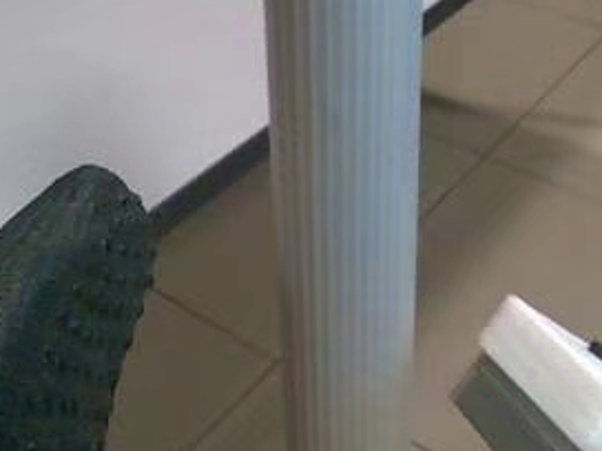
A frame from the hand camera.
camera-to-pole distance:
8.8 cm
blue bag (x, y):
not in frame
